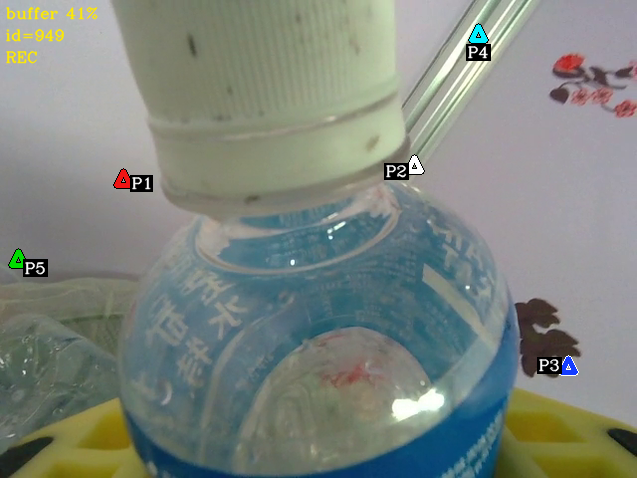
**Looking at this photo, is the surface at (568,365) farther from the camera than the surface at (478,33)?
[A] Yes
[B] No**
[B]

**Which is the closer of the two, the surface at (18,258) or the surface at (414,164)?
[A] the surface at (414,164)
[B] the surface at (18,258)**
[B]

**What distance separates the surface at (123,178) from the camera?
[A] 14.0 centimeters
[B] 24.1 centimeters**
[B]

